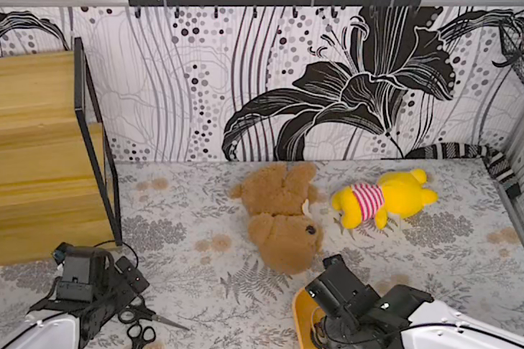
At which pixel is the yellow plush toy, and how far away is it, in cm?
(354, 205), 107.3 cm
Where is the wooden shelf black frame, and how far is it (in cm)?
(29, 177), 98.8 cm
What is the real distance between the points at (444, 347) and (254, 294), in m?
0.50
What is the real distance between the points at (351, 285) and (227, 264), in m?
0.41
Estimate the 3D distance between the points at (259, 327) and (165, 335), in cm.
17.4
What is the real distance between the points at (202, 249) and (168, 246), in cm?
7.1
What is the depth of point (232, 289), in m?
1.02
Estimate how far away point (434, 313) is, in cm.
58.7
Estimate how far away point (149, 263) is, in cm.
107.0
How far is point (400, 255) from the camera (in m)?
1.07
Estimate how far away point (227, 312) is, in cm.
99.4
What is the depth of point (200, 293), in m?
1.02
